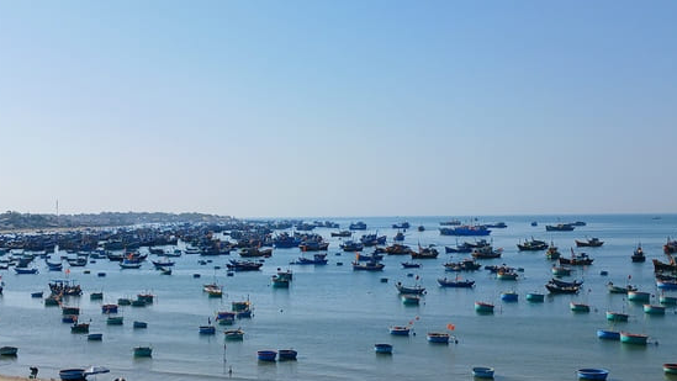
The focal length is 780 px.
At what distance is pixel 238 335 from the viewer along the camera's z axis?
58.9 metres

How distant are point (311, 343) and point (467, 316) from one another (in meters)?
20.2

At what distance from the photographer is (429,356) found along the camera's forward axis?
51608 mm

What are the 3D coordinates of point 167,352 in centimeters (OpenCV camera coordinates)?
(-1222, 1155, 5499)

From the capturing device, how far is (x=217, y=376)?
46.2 m

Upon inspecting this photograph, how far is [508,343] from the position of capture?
56.4 m

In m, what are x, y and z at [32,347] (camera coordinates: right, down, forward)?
(-22.87, 11.75, 57.61)

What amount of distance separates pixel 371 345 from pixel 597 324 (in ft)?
70.0

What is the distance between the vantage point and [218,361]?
167ft

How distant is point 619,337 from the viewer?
184 feet

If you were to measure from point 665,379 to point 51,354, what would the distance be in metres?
40.3

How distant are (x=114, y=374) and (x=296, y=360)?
11538mm

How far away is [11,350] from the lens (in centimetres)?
5274

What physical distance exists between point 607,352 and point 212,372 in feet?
86.6

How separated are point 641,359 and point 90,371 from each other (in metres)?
34.4

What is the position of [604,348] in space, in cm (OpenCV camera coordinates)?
(1849, 1100, 5385)

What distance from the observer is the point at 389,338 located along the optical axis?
59088mm

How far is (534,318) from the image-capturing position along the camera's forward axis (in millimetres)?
69244
